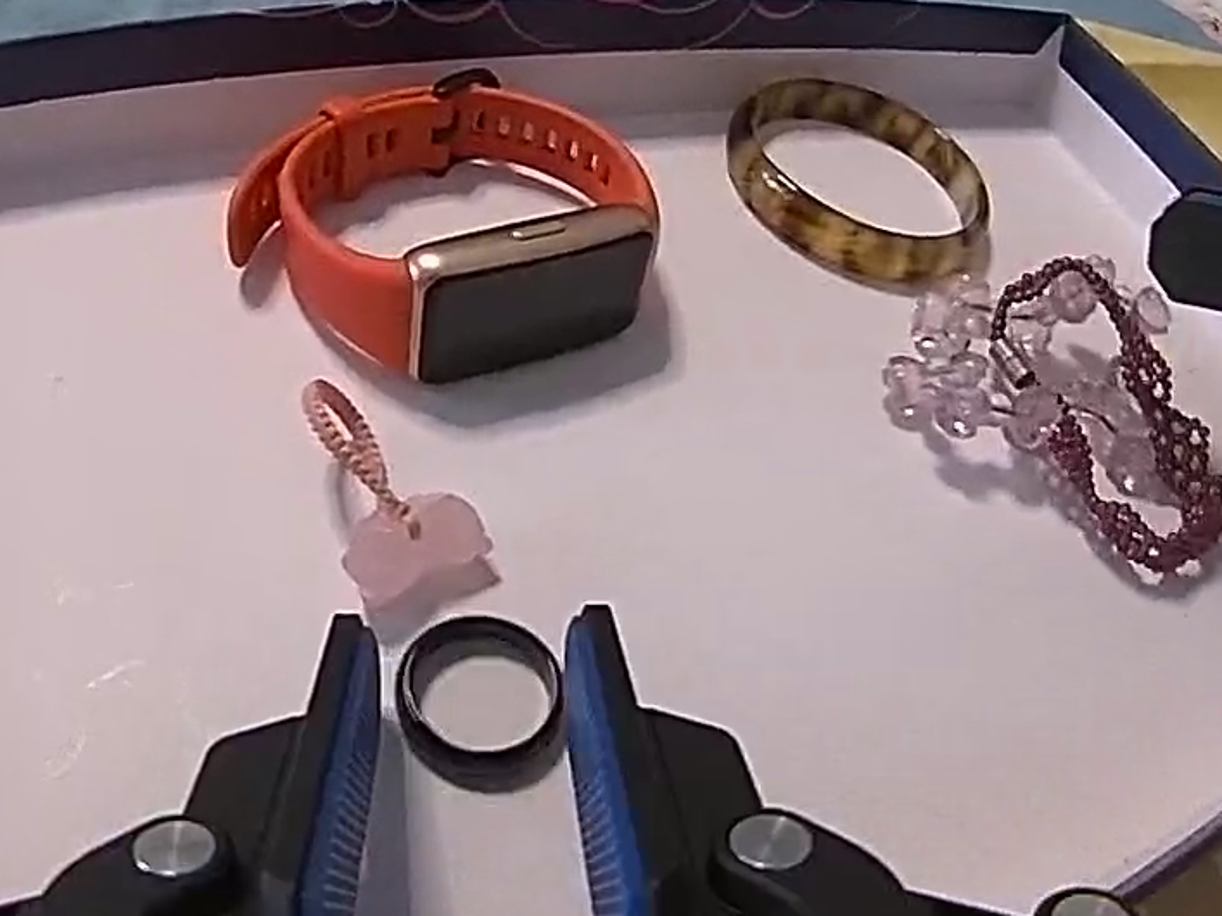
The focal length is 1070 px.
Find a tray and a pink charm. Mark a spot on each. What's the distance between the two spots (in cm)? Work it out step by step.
Tray: pixel (38, 510), depth: about 14.7 cm
Pink charm: pixel (393, 557), depth: about 14.5 cm
Offset in the image plane: about 5.3 cm
Depth offset = 14.7 - 14.5 = 0.2 cm
Straight-line distance = sqrt(offset in the image plane^2 + depth offset^2) = sqrt(5.3^2 + 0.2^2) = 5.3 cm
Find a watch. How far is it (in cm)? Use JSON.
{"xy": [490, 299], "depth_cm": 16.3}
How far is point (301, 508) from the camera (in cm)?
15.4
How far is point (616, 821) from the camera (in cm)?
8.4
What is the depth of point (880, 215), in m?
0.22
